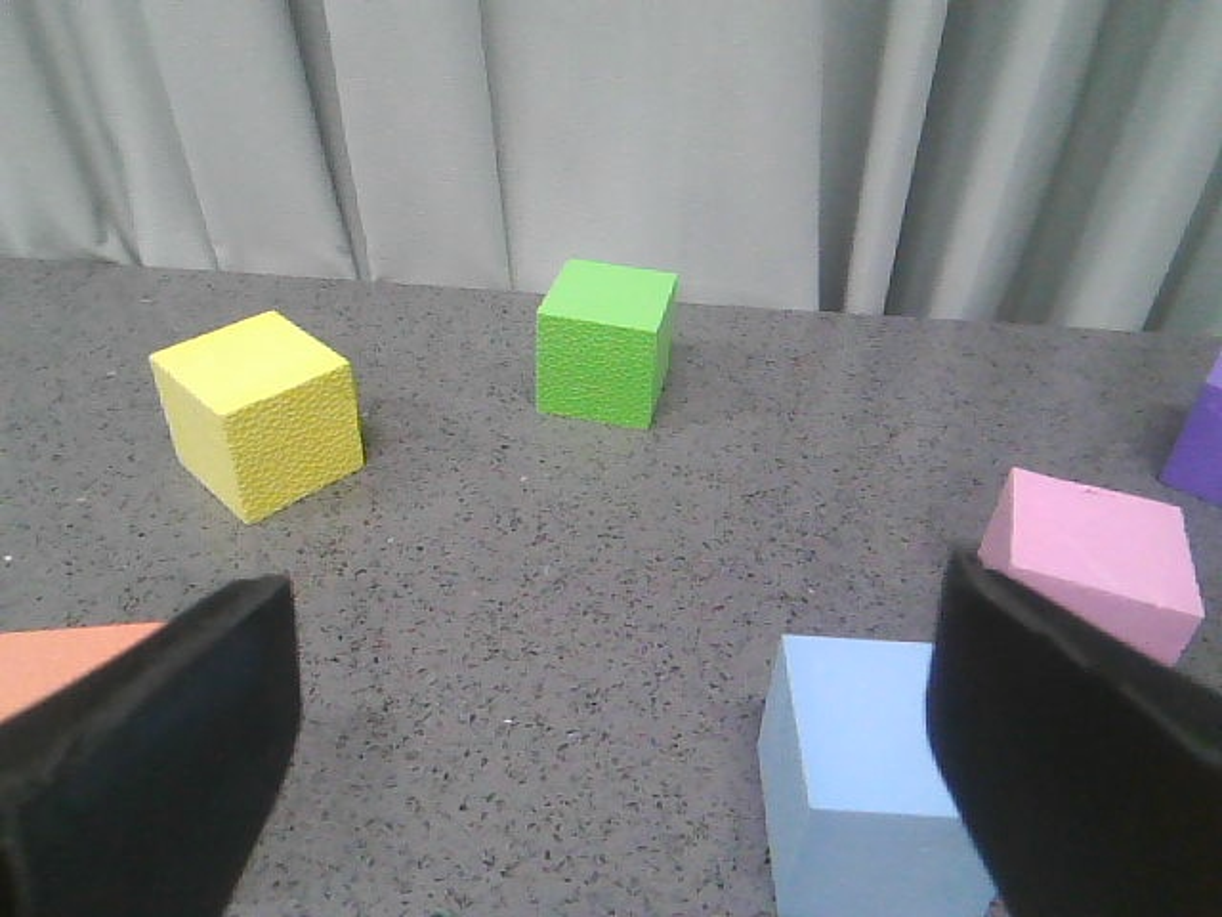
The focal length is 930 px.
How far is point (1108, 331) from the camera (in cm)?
58.7
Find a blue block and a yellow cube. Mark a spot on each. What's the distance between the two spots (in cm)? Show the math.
Blue block: pixel (867, 835), depth ~ 26.0 cm
Yellow cube: pixel (256, 396), depth ~ 38.9 cm
Offset in the image plane ~ 25.0 cm
Depth offset = 38.9 - 26.0 = 12.9 cm
Total distance = sqrt(offset in the image plane**2 + depth offset**2) = sqrt(25.0**2 + 12.9**2) = 28.1 cm
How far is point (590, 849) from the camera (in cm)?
30.2
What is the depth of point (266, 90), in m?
0.520
